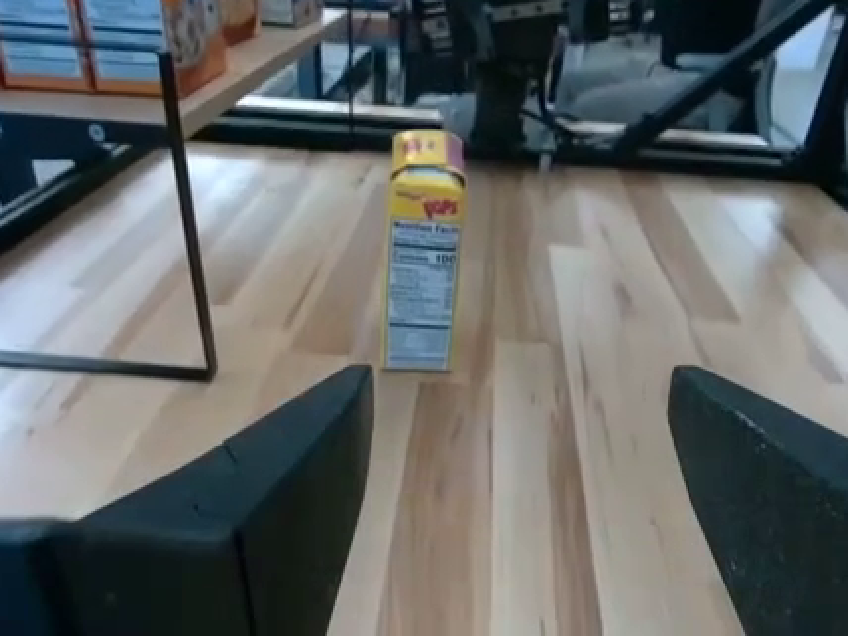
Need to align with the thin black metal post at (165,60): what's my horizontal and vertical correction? 146 mm to the left and 53 mm up
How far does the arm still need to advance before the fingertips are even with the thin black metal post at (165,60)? 201 mm
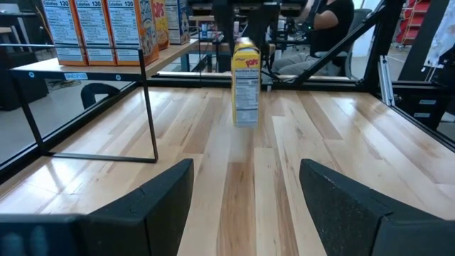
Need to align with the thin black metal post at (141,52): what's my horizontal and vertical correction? 128 mm to the left and 49 mm up
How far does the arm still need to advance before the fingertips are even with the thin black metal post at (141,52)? 225 mm
